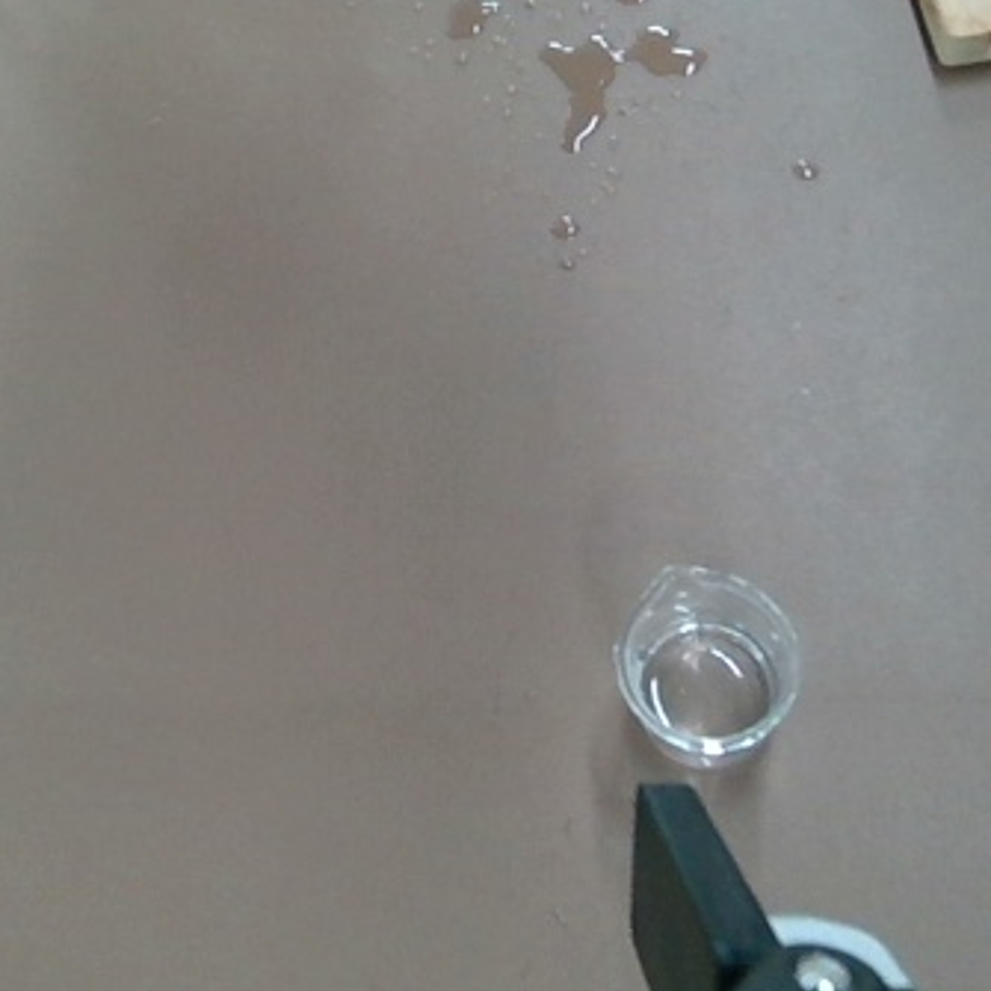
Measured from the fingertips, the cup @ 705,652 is 23.0 cm away.
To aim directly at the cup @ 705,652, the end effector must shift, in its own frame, down.
